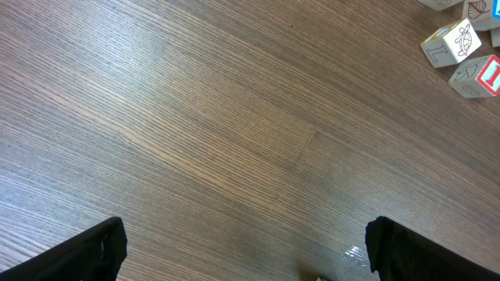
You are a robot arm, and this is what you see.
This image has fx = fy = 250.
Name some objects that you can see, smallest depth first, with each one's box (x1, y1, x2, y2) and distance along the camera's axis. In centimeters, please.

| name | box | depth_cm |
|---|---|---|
| wooden alphabet block | [420, 19, 481, 68] | 23.5 |
| wooden alphabet block | [448, 55, 500, 98] | 24.3 |
| clear plastic piece | [341, 246, 370, 269] | 27.8 |

